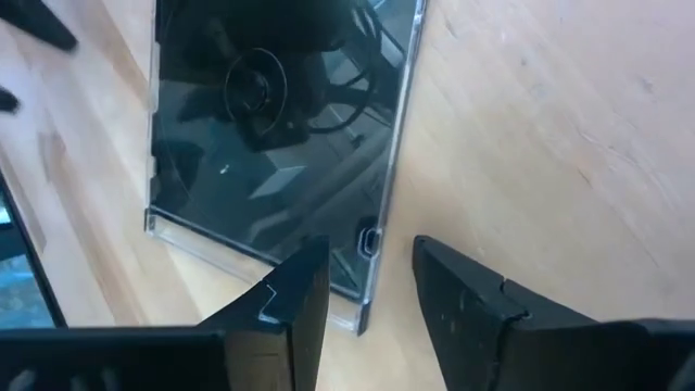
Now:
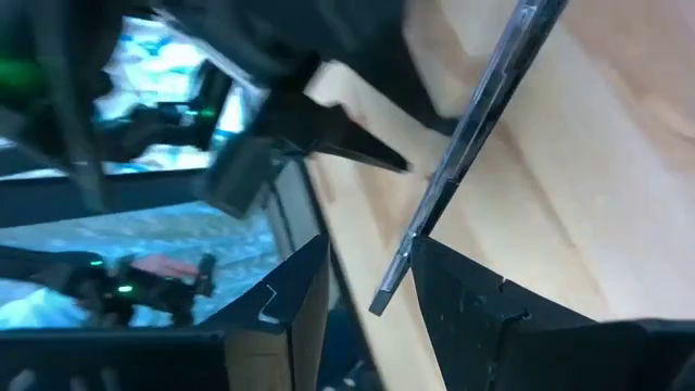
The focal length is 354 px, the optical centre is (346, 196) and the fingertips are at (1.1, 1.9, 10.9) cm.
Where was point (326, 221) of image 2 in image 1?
[42, 269]
